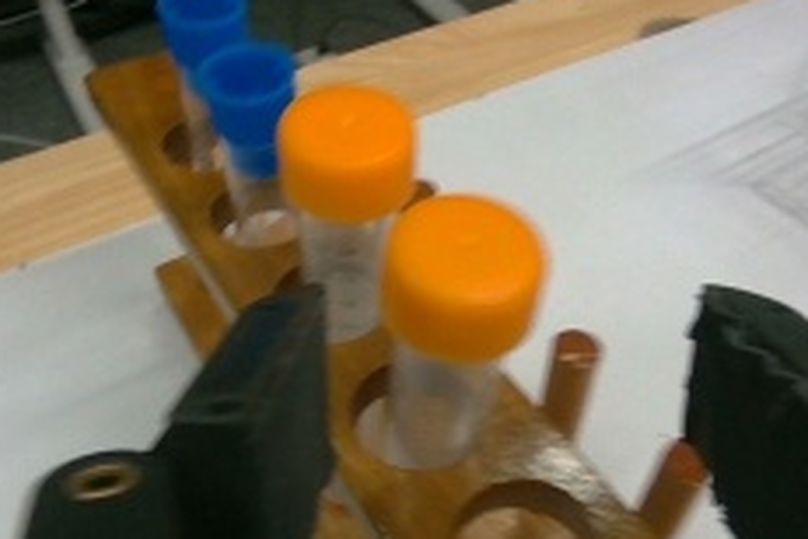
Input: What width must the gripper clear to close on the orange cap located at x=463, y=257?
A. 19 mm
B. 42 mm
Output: A
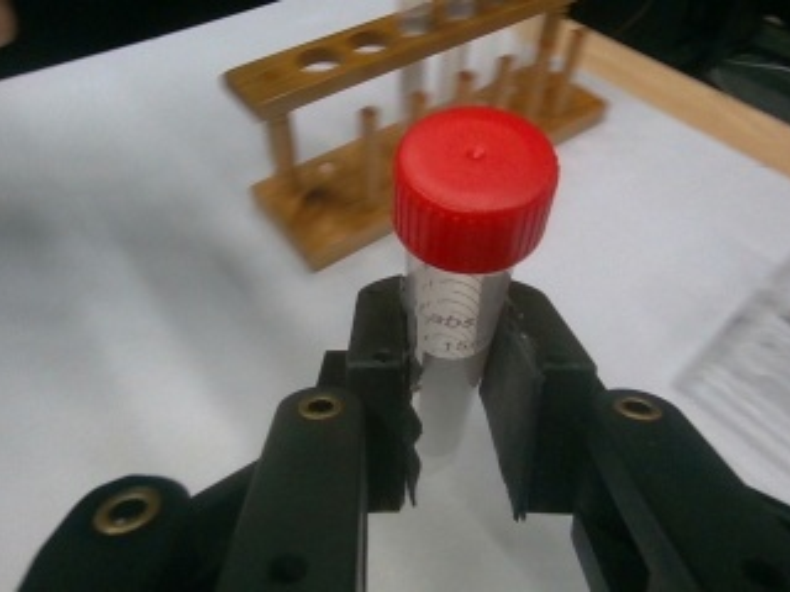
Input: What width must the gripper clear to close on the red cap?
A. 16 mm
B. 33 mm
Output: A
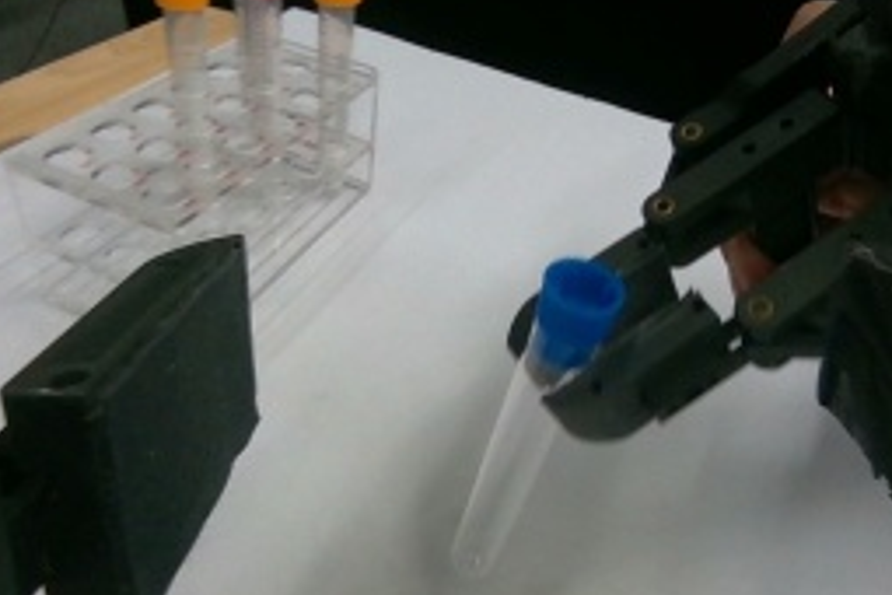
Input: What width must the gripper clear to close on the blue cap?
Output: 15 mm
